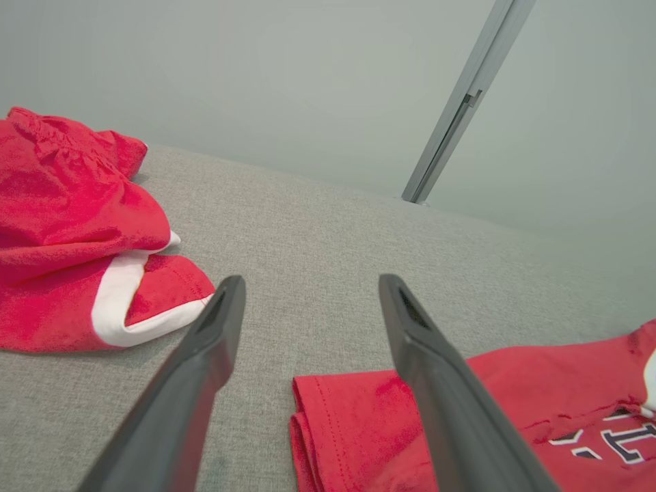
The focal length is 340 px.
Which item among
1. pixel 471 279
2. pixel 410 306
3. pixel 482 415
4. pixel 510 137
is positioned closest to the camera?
pixel 482 415

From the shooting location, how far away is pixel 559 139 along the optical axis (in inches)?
29.28

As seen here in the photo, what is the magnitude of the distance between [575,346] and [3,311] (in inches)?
16.29

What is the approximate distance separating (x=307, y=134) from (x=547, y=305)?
529mm

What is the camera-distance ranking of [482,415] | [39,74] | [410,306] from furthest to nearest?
1. [39,74]
2. [410,306]
3. [482,415]

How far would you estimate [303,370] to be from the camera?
0.723 feet

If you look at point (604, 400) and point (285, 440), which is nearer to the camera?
point (285, 440)

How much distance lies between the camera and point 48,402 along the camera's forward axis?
16.9 cm

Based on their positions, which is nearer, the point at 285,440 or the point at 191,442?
the point at 191,442

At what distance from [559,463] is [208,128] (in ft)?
2.355

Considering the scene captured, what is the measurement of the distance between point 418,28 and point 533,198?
505 mm

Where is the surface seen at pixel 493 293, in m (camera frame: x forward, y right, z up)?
(0.345, 0.167, -0.049)

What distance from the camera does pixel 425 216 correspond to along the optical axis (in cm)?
46.0

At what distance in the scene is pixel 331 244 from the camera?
333mm

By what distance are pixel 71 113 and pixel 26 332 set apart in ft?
2.130

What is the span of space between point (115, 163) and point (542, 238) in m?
0.581

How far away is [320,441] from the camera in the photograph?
0.179 metres

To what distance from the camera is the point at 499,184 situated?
2.668 ft

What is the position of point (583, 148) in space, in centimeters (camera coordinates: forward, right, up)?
(75.7, 58.1, 22.1)

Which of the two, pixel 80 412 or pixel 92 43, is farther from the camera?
pixel 92 43

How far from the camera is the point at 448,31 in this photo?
1.969 feet

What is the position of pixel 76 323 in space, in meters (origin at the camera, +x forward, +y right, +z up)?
(0.180, -0.137, -0.043)

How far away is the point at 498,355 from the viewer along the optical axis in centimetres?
26.2
